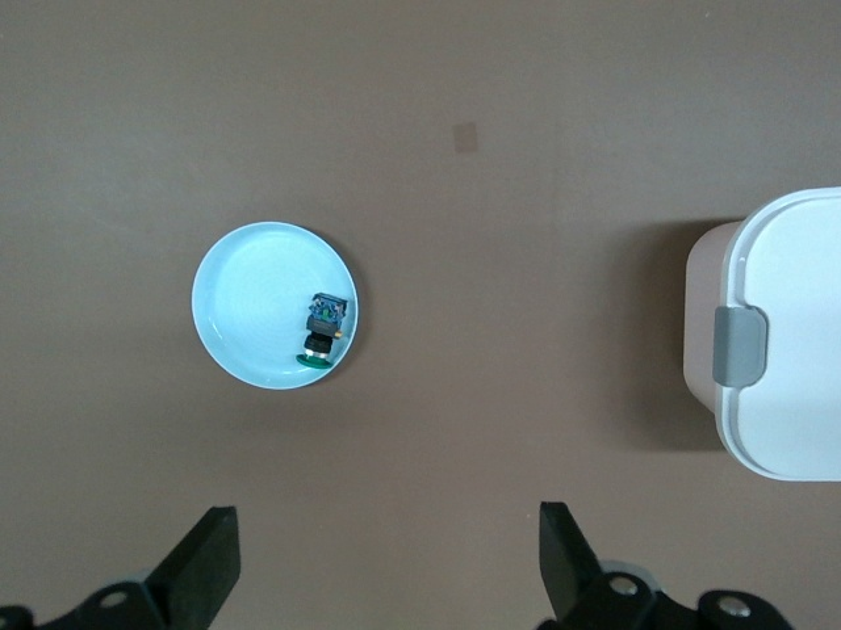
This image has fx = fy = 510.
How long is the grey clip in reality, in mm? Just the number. 66
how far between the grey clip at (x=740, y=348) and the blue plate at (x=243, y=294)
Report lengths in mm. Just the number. 486
